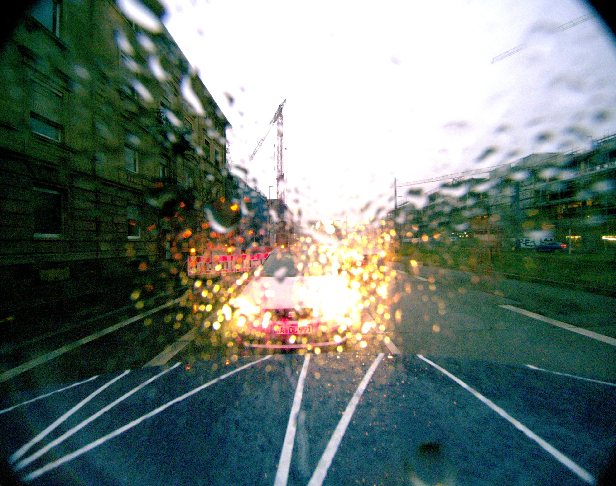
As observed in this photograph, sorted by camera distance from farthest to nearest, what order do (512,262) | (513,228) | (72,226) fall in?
(513,228)
(512,262)
(72,226)

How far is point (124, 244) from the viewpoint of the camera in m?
10.9

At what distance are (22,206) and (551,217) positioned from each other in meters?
70.0

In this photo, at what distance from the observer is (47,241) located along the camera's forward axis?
7961 millimetres

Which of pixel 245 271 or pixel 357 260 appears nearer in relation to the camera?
pixel 357 260

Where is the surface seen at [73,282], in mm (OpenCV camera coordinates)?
(-9154, 1461, 8411)

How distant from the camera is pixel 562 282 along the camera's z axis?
7188mm

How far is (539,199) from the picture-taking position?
147ft

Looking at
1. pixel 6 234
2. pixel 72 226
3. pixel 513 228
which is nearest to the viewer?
pixel 6 234

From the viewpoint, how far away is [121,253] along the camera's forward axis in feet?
35.2

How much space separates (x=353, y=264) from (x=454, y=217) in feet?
249

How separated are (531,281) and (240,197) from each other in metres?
23.8

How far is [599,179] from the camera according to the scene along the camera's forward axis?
37272mm

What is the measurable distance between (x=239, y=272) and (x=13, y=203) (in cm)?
771

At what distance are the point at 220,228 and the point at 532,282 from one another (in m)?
23.2

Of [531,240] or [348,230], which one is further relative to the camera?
[348,230]

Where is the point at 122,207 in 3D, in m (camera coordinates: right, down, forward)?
(-9.29, -1.89, 10.77)

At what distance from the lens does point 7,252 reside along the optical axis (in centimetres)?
673

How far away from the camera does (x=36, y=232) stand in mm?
7665

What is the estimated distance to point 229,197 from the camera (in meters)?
23.9

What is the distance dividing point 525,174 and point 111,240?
67.4 meters

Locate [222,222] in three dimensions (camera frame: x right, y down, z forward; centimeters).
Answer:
(-923, -241, 2301)

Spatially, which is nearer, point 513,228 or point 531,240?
point 531,240
